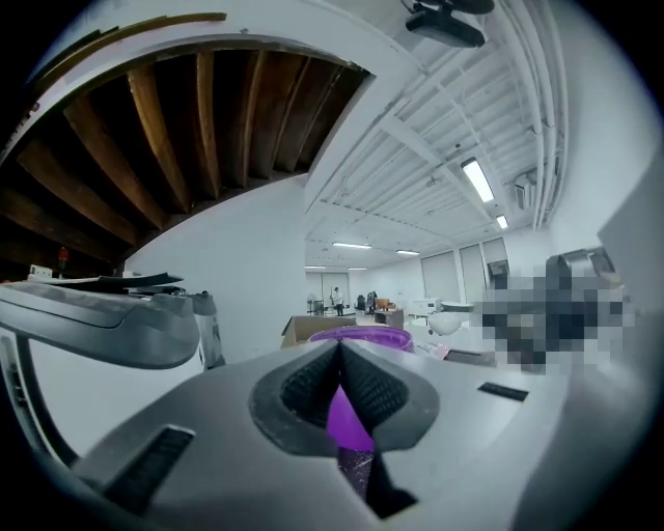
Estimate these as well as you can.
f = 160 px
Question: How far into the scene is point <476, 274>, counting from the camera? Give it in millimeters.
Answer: 4041 millimeters

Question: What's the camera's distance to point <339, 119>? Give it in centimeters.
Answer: 105 centimeters

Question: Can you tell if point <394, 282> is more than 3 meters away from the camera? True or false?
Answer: true

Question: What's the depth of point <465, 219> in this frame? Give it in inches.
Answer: 124 inches

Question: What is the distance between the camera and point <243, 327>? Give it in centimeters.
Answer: 122 centimeters

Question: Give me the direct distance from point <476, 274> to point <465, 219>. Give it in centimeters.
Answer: 217 centimeters

